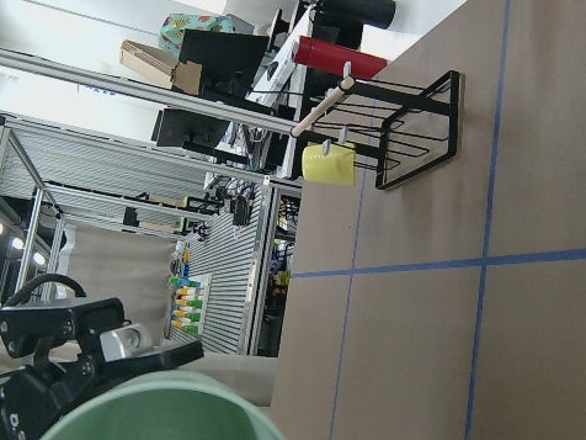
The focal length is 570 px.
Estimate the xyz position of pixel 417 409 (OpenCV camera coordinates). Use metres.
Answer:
(0.171, 0.260, 0.783)

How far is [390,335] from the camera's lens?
89.5 centimetres

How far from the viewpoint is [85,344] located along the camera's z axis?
28.8cm

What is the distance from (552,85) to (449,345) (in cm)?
33.6

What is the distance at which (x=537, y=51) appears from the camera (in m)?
0.682

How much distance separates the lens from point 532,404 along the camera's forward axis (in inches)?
22.95

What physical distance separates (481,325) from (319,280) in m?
0.587

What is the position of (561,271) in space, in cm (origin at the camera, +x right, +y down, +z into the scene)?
(26.9, 5.2, 57.9)

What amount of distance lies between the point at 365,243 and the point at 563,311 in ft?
1.655

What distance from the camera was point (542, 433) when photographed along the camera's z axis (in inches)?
22.18

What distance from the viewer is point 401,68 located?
3.418 feet

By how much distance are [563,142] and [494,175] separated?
113 mm

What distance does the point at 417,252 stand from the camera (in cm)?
86.4

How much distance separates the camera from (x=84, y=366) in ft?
0.925

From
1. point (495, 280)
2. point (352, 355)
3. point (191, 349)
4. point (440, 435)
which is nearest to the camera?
point (191, 349)

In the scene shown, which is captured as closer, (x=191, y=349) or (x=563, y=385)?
(x=191, y=349)

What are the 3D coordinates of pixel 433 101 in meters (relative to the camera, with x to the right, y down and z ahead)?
(0.201, -0.169, 0.824)

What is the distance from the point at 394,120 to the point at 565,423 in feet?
1.994

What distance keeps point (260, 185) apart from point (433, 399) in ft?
4.845

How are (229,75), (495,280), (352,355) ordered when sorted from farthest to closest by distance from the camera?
(229,75), (352,355), (495,280)

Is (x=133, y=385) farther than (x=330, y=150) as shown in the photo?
No

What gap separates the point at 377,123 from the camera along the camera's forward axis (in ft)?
3.586

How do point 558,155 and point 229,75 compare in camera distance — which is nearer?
point 558,155
